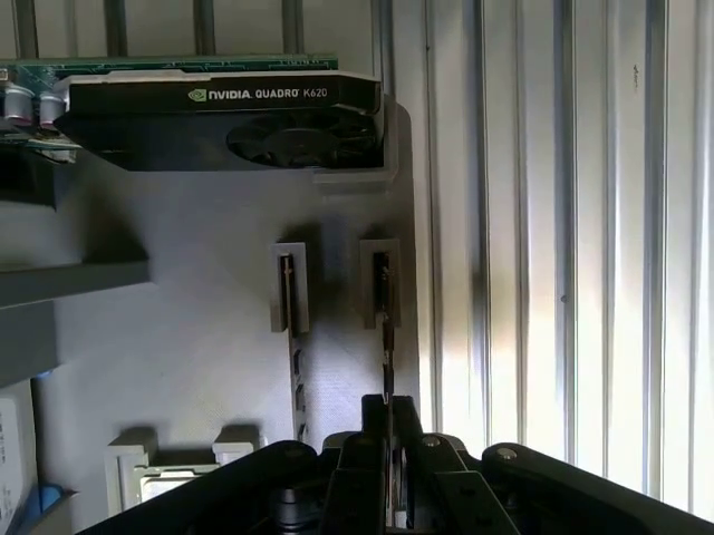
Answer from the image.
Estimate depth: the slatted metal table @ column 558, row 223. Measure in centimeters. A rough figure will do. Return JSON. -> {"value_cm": 19}
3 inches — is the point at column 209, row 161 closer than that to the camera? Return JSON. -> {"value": false}
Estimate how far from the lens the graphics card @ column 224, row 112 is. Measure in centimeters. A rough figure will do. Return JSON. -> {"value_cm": 12}
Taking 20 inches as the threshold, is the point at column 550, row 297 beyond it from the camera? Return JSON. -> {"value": false}
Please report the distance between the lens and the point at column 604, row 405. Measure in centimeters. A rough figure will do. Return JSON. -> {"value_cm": 20}
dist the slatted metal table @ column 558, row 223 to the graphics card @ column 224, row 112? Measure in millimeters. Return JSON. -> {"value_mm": 148}
